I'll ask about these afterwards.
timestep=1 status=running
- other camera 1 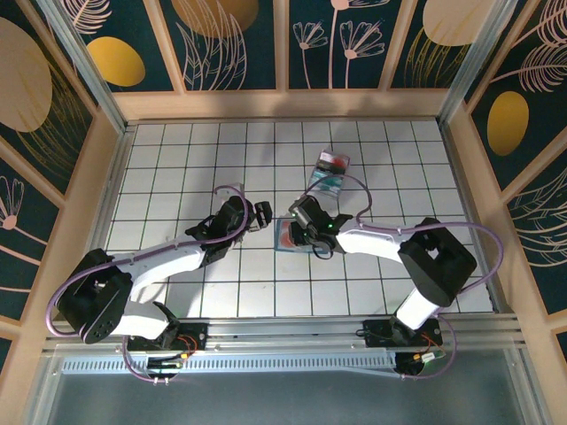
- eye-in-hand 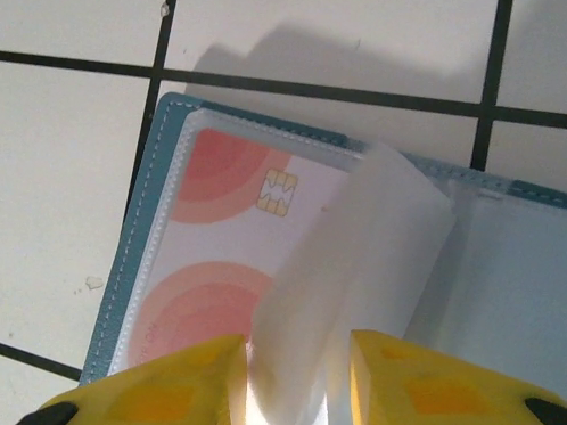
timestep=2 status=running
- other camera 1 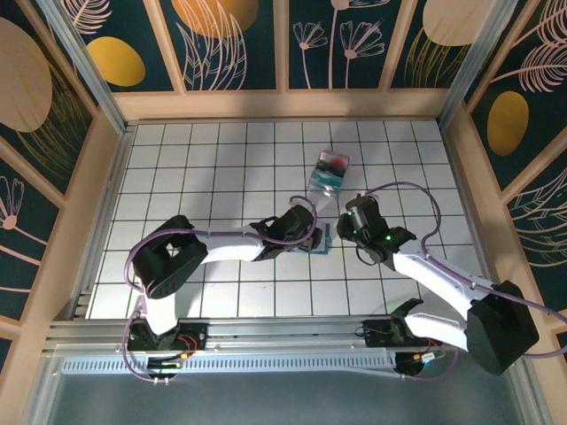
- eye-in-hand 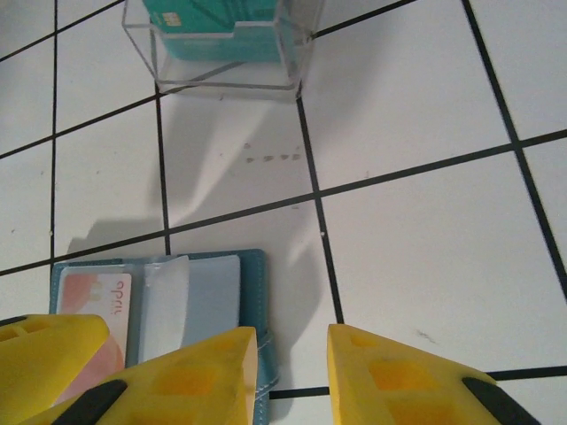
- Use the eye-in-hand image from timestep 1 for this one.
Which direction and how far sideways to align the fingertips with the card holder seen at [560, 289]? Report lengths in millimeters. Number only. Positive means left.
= -66
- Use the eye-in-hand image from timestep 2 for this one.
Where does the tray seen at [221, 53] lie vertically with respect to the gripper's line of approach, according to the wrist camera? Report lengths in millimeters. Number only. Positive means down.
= -66
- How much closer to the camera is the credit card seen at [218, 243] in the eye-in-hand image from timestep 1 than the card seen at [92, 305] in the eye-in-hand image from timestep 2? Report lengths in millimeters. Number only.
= 93
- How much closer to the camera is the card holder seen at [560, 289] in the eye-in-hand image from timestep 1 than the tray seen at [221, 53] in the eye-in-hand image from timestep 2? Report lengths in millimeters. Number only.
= 111
